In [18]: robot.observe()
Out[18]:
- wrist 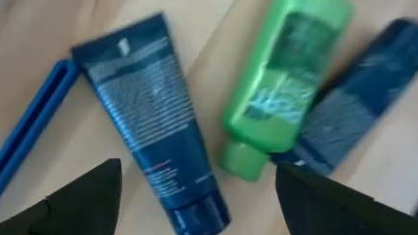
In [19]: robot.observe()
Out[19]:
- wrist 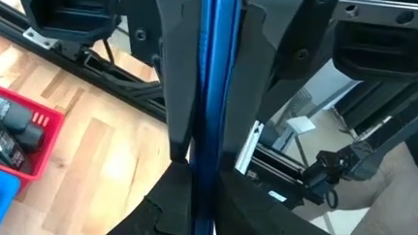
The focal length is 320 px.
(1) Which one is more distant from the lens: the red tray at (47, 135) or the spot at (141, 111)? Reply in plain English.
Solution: the spot at (141, 111)
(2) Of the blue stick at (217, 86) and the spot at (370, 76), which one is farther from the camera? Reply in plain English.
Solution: The more distant is the spot at (370, 76).
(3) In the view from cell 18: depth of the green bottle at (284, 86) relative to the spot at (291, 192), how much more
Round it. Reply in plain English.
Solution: 5 cm.
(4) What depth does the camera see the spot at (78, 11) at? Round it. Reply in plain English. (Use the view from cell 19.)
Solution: The camera is 15 cm from the spot at (78, 11).
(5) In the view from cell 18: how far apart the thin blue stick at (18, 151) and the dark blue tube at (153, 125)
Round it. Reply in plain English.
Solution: My estimate is 6 cm.
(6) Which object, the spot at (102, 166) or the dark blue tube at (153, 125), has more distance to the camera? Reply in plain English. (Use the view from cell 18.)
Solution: Farther: the dark blue tube at (153, 125)
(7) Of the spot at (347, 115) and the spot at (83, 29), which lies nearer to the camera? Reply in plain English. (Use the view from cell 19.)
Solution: The spot at (83, 29) is the nearer one.
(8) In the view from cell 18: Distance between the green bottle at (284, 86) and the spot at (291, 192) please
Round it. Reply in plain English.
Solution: Approximately 6 cm.
